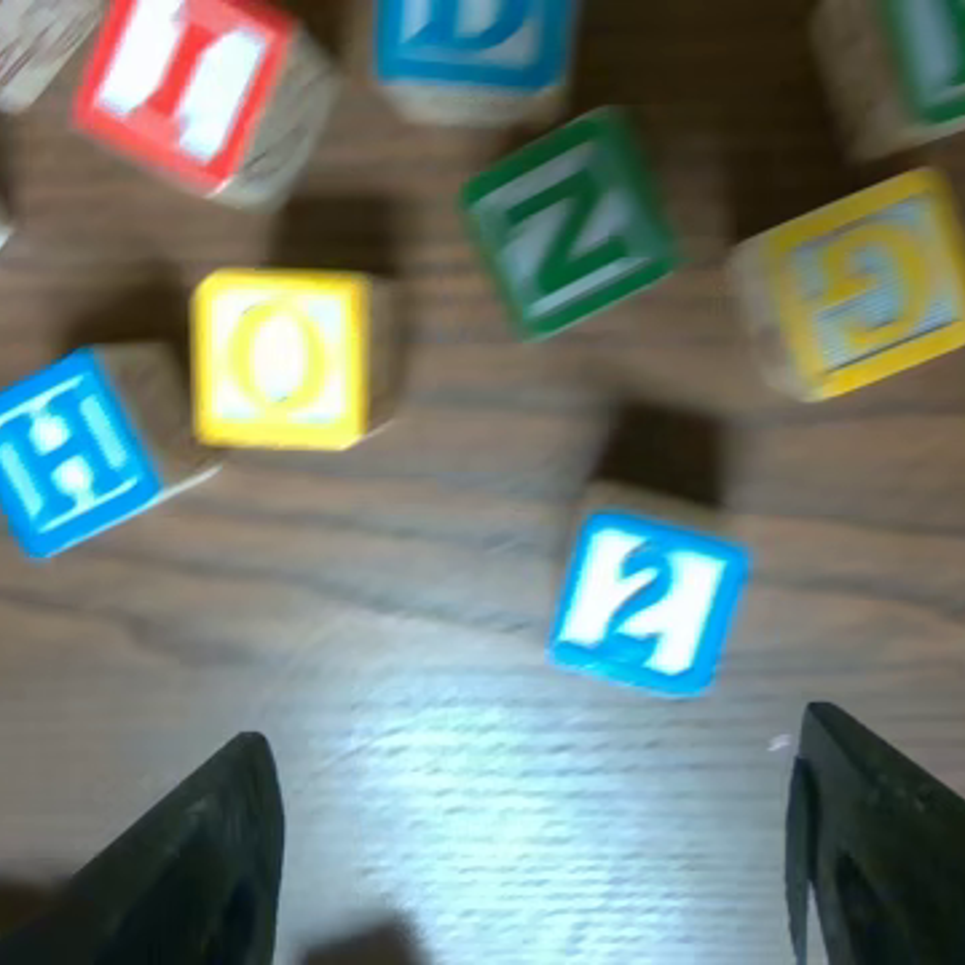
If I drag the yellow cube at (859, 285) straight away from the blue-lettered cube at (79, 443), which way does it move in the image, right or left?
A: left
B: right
B
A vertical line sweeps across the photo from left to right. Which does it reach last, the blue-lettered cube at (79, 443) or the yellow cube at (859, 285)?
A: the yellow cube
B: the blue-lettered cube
A
